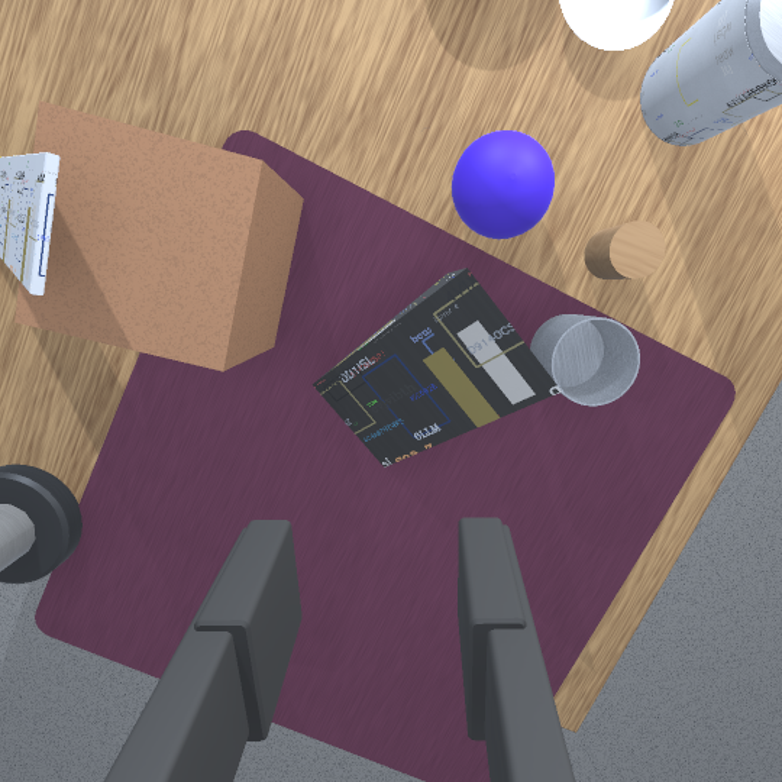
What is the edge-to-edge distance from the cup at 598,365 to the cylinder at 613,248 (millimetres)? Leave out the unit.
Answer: 30
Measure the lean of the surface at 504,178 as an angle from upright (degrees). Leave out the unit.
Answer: 81
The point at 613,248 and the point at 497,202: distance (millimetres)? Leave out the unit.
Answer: 84
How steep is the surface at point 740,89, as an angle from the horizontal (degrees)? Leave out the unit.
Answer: 90
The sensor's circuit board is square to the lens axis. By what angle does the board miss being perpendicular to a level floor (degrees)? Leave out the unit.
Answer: 79
